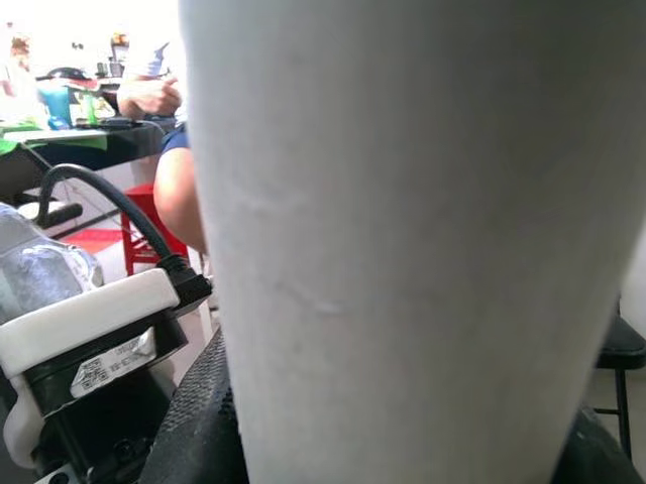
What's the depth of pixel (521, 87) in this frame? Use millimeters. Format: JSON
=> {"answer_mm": 43}
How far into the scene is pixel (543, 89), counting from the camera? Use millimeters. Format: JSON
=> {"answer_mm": 43}
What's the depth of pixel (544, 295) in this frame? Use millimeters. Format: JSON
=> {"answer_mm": 53}
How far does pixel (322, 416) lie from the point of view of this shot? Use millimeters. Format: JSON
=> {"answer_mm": 61}
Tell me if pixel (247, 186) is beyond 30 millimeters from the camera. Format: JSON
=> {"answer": true}
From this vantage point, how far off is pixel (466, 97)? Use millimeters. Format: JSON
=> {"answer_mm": 44}
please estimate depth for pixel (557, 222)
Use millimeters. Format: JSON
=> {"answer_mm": 49}
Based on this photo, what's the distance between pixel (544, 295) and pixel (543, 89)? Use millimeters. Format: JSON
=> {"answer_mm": 26}
